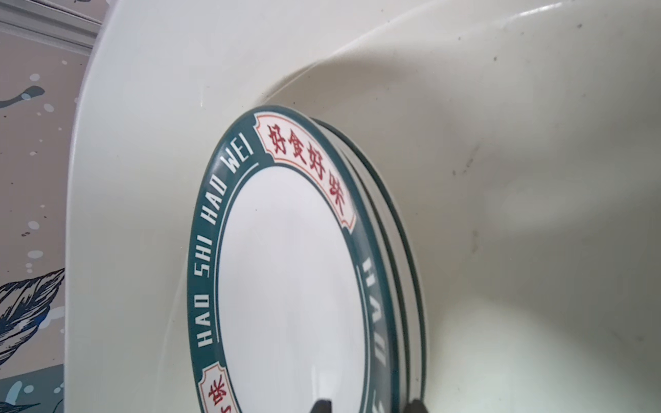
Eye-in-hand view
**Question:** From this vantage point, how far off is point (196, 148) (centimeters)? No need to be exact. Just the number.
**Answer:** 23

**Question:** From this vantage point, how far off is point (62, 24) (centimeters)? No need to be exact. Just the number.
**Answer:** 54

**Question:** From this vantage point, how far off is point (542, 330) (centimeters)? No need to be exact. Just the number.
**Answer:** 10

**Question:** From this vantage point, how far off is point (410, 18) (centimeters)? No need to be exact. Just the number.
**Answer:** 12

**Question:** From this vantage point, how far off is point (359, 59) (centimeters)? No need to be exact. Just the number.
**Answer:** 15

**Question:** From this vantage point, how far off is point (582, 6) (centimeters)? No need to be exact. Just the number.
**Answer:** 9

